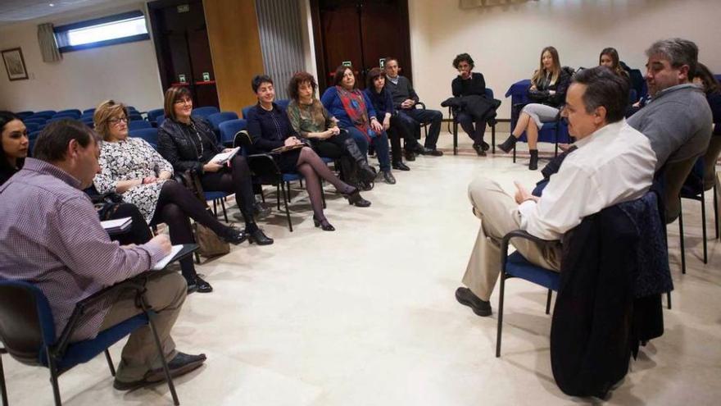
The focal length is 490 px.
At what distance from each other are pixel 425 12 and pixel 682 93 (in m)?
5.59

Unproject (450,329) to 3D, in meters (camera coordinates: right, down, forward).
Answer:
(0.43, 0.60, 2.34)

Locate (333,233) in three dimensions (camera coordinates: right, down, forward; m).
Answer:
(-0.20, 0.23, 3.76)

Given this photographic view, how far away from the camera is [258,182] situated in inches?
159

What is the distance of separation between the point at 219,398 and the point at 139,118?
6.68m

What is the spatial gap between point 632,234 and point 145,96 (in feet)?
34.9

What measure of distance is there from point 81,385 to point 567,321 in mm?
2041

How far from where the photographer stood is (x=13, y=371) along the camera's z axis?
2.36m

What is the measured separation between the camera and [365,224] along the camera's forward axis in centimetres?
388

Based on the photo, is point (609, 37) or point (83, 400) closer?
point (83, 400)

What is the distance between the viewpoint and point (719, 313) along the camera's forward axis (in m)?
2.28

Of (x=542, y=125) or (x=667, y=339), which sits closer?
(x=667, y=339)

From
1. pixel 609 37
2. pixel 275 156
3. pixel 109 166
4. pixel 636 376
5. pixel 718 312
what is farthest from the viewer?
pixel 609 37

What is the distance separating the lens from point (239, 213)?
4453mm

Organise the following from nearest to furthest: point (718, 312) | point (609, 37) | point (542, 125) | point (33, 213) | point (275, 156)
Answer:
point (33, 213) → point (718, 312) → point (275, 156) → point (542, 125) → point (609, 37)

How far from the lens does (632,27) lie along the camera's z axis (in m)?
6.04

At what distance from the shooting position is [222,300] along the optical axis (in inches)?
112

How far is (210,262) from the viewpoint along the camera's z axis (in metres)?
3.42

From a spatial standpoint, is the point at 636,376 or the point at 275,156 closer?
the point at 636,376

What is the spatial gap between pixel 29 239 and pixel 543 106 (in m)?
4.72

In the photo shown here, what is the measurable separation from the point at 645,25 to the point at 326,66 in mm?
4629

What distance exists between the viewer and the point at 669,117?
227 centimetres

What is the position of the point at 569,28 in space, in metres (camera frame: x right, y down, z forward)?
(2.74, -2.28, 6.42)
